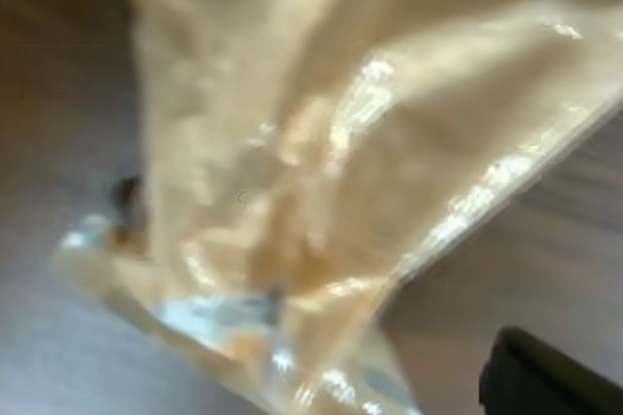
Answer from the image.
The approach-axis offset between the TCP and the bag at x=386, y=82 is 9.1 cm.
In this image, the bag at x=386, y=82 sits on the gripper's right.
